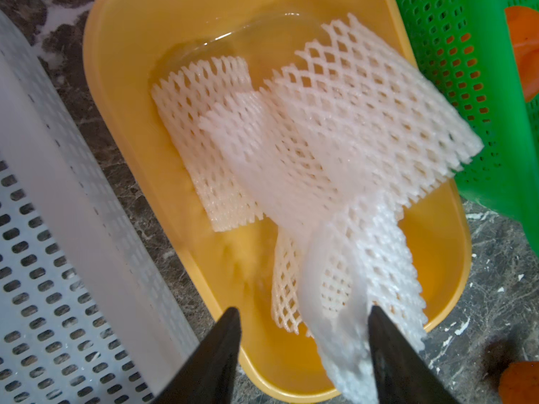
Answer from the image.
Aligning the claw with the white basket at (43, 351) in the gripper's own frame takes 0.179 metres left and 0.086 metres down.
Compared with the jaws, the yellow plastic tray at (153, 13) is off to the left.
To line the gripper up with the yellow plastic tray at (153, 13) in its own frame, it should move 0.080 metres left and 0.105 metres up.
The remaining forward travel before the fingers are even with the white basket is 0.037 metres.
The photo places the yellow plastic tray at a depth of 0.130 metres.
